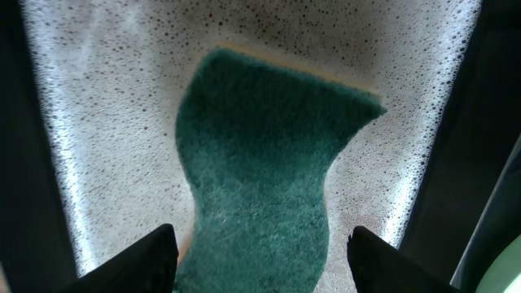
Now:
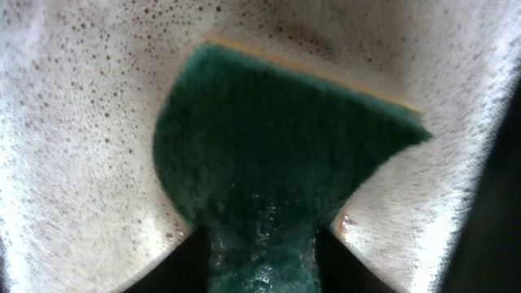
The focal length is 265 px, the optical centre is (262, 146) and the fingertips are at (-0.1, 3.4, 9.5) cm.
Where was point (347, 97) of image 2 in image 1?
[321, 84]
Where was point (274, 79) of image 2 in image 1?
[267, 73]
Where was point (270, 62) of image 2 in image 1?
[264, 60]
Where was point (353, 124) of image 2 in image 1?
[327, 104]
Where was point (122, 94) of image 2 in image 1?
[155, 94]
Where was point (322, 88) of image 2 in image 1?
[302, 78]
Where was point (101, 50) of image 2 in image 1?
[135, 64]
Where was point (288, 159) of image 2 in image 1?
[278, 133]
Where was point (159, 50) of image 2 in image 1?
[180, 59]
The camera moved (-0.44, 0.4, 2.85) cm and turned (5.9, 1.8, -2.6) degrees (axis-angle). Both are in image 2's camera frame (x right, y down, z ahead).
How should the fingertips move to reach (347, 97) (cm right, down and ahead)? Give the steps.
Same point in image 1: (321, 84)
Lens distortion: small
With the camera's turn undone = (321, 84) rotated by (-5.9, -1.8, 2.6) degrees = (313, 115)
Disparity in x = 313 - 347 = -34 px
Pixels from centre = 313 - 262 = 51 px
Depth = (focal length * move right - pixels from centre * move ahead) / disparity = (265 * (-0.44) - 51 * 2.85) / (-34) = (-116.6 - 145.35) / (-34) = -261.95 / (-34) = 7.7 cm
Right of the camera = (x - centre x) * depth / focal length = (347 - 262) * 7.7 / 265 = 2.5 cm
Down from the camera = (y - centre y) * depth / focal length = (97 - 146) * 7.7 / 265 = -1.4 cm
From the fingertips = (right, down, depth) - fingertips = (2.5, -1.4, 7.7) - (-0.1, 3.4, 9.5) = (2.6, -4.8, -1.8) cm
Between the fingers? no
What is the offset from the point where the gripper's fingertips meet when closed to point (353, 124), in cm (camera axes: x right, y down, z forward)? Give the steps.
Same point in image 1: (327, 104)
Lens distortion: small
With the camera's turn undone = (327, 104) rotated by (-5.9, -1.8, 2.6) degrees = (319, 135)
Disparity in x = 319 - 353 = -34 px
Pixels from centre = 319 - 262 = 57 px
Depth = (focal length * move right - pixels from centre * move ahead) / disparity = (265 * (-0.44) - 57 * 2.85) / (-34) = (-116.6 - 162.45) / (-34) = -279.05 / (-34) = 8.2 cm
Right of the camera = (x - centre x) * depth / focal length = (353 - 262) * 8.2 / 265 = 2.8 cm
Down from the camera = (y - centre y) * depth / focal length = (124 - 146) * 8.2 / 265 = -0.7 cm
From the fingertips = (right, down, depth) - fingertips = (2.8, -0.7, 8.2) - (-0.1, 3.4, 9.5) = (2.9, -4.1, -1.3) cm
Between the fingers? no
